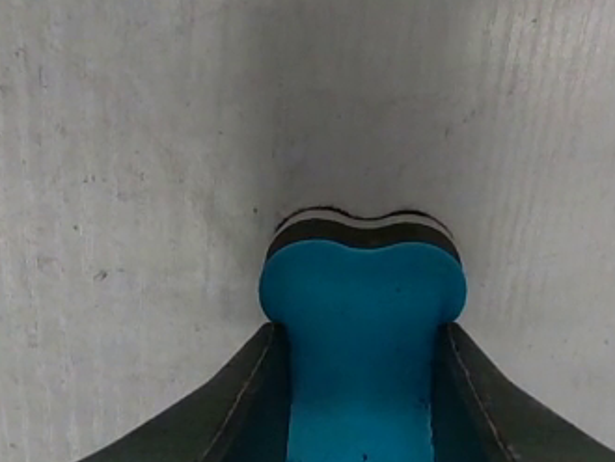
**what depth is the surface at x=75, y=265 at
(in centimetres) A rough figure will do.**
16 centimetres.

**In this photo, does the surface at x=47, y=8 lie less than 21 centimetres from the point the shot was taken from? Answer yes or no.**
Yes.

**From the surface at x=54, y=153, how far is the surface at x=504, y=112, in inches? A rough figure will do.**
4 inches.

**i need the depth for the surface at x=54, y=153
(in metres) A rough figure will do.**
0.15 metres.

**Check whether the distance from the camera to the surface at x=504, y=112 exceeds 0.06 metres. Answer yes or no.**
Yes.

